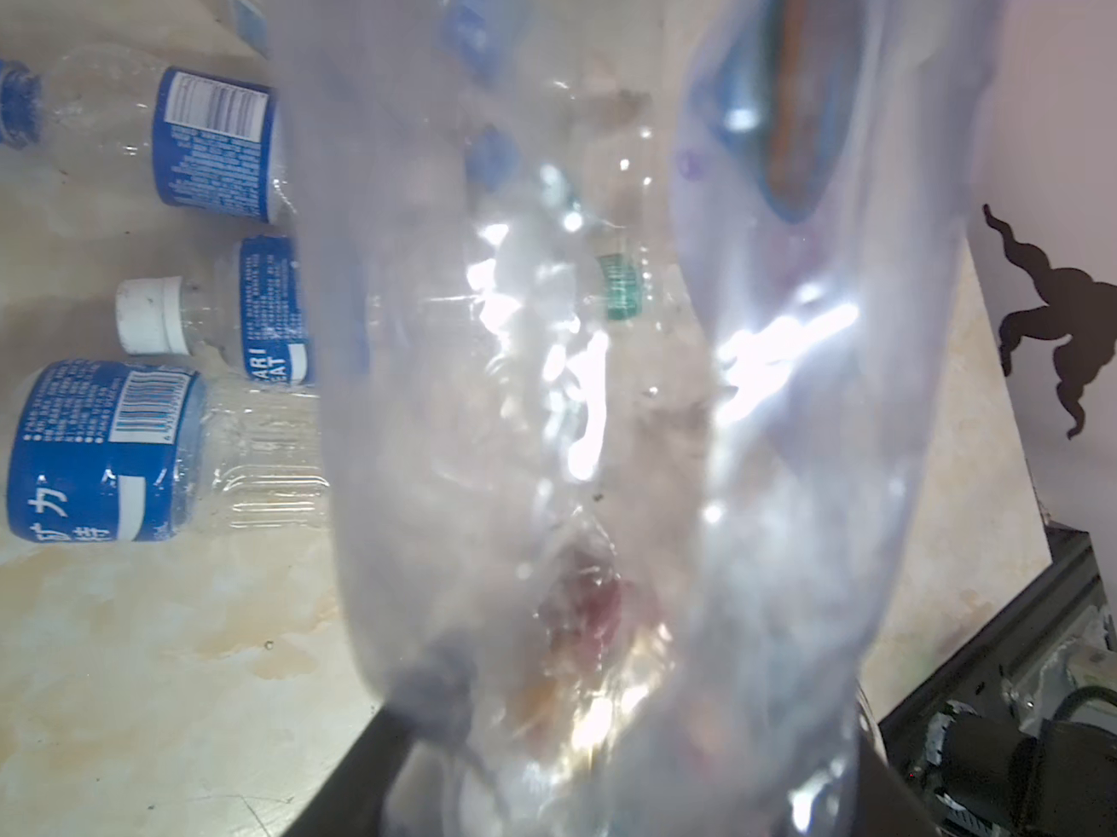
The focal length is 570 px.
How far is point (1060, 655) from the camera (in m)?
0.561
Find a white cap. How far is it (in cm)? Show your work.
Location: (147, 297)
Endpoints: (147, 279), (154, 354)
Apparent size = sqrt((154 - 147)^2 + (354 - 279)^2) = 75 px
Actual size: about 2.8 cm
Depth = focal length * actual size / apparent size = 570 * 2.8 / 75 = 21.3 cm
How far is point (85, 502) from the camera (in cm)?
19.9
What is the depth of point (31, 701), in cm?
22.7
